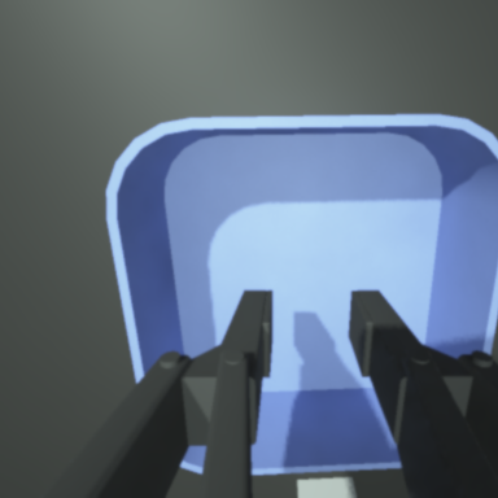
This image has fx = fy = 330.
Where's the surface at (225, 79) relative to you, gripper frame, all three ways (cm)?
Left 3.7 centimetres, then up 9.0 centimetres, then forward 5.0 centimetres.
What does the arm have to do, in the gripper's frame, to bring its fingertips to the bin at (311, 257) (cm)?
Right 0.4 centimetres, then up 0.7 centimetres, then forward 4.8 centimetres.
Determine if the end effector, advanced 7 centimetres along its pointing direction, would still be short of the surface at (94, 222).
Nope.
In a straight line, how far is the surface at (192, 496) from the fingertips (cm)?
18.2 centimetres.
